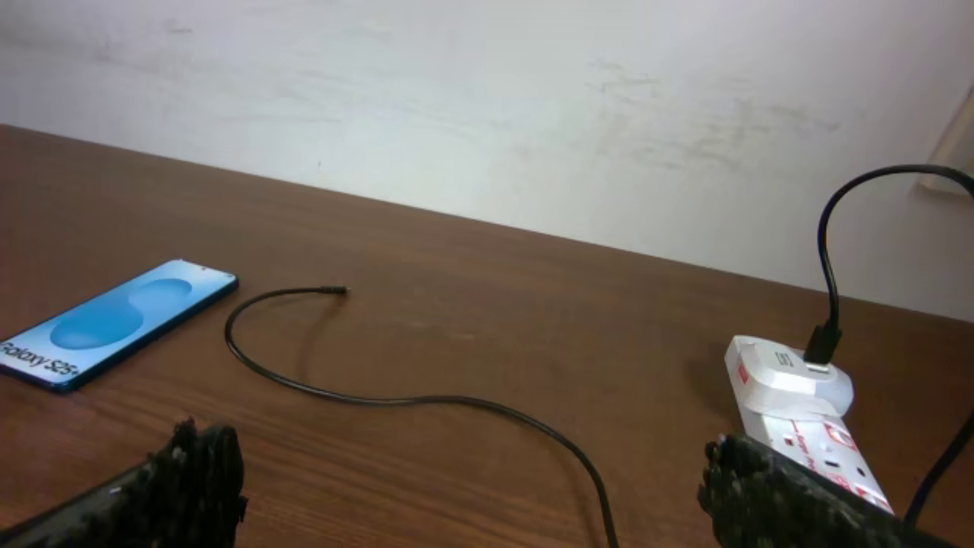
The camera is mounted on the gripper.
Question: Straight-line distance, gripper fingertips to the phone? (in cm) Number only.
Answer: 36.8

